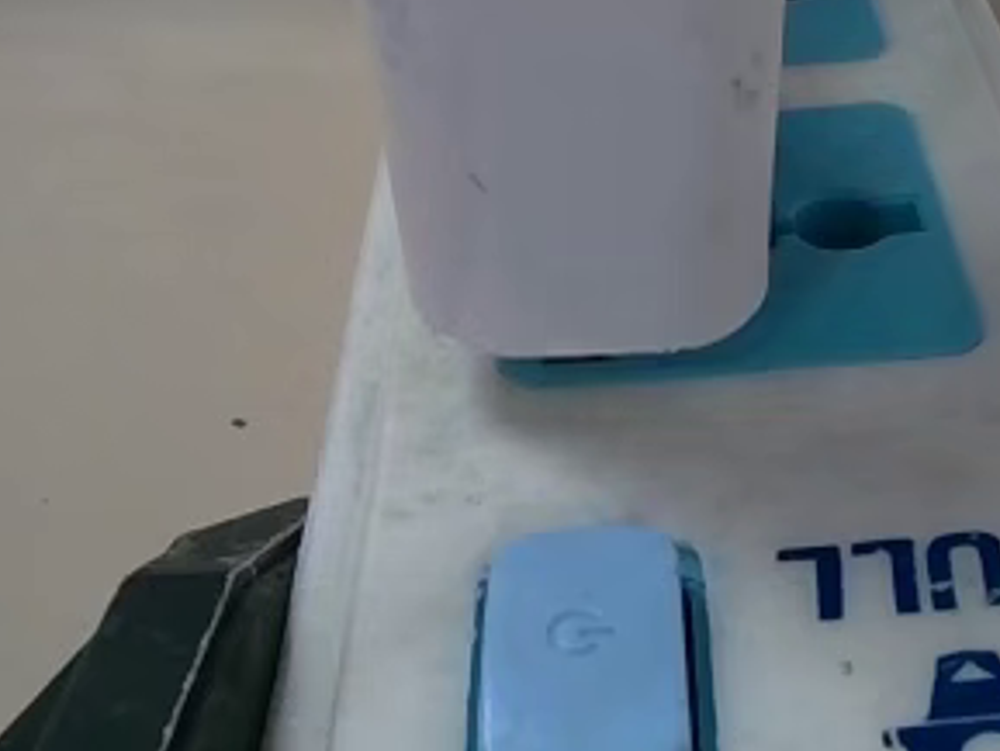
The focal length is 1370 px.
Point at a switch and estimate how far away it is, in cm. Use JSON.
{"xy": [583, 700], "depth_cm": 6.6}
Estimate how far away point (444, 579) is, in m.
0.075
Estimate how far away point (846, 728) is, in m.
0.068
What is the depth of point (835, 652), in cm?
7.0
